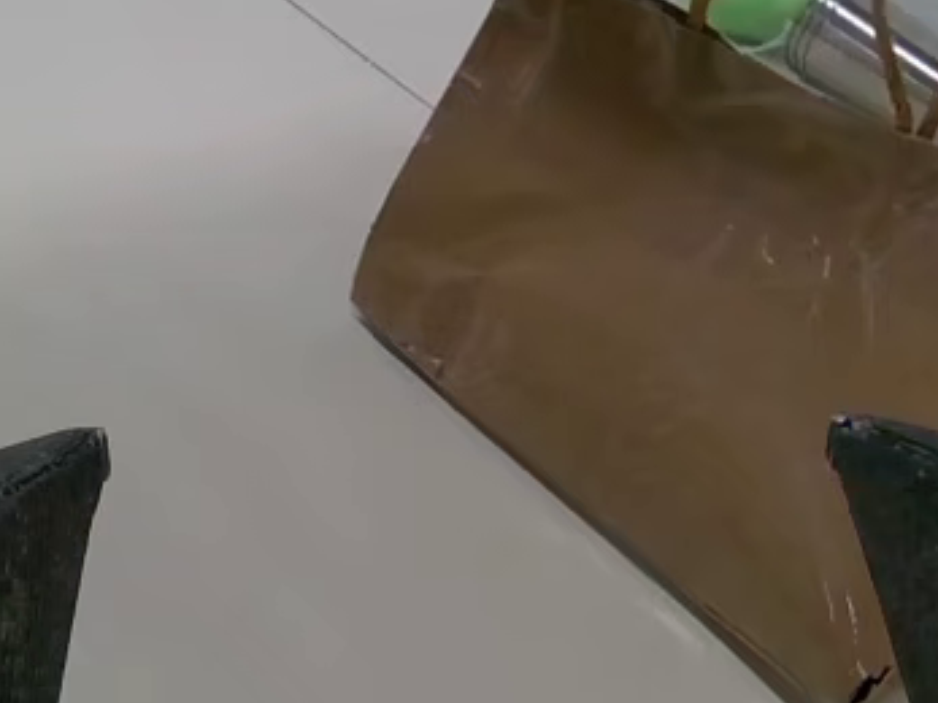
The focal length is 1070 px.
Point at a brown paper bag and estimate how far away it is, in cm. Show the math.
Location: (658, 260)
Edges: (630, 552), (864, 116)
Size in the image = sqrt((864 - 630)^2 + (552 - 116)^2) = 495 px
True size: about 12.6 cm
Distance from the camera = focal length * true size / size in the image = 1070 * 12.6 / 495 = 27.2 cm
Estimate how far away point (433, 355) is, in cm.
33.6
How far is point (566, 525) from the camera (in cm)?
30.1
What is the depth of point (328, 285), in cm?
37.8
